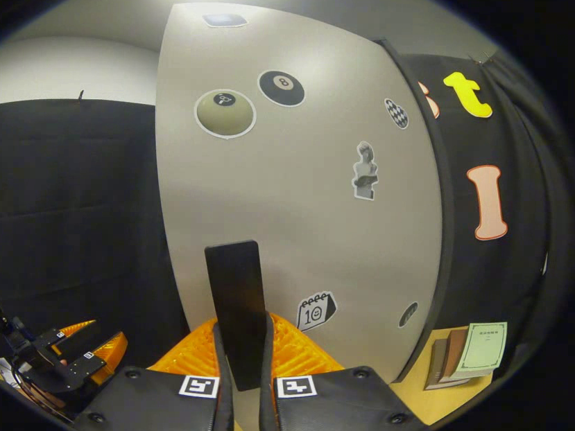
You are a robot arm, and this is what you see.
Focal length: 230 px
How much distance separates the camera from the point at column 223, row 105? A rough figure will do.
=> 14cm or so.
Of the two, the point at column 213, row 140 and the point at column 376, row 220, which is closest to the camera?
=> That would be the point at column 213, row 140.
Which one is closer to the lens, the point at column 294, row 287 or the point at column 219, row 164, in this image?
=> The point at column 219, row 164 is closer.
Where along the depth axis is the point at column 245, row 112, counting from the camera? A rough figure will do.
=> Maybe 15cm.
What's the depth to the point at column 206, row 195? A rough figure will do.
=> Approximately 14cm.
Straight-line distance, the point at column 294, row 287 to the point at column 219, row 164? A rough figure will do.
=> Approximately 12cm.
